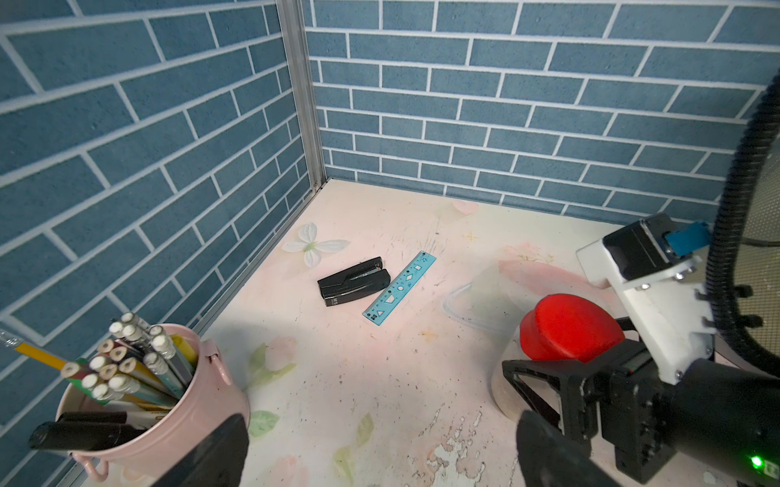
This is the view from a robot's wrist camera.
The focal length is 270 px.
If the camera were centred on the black stapler and should pan to centre the red-capped jar, which pan direction would be an error, right or left? -> Left
Panning a tight window horizontally from the black stapler toward the red-capped jar: is that a pan to the right or left? -> Right
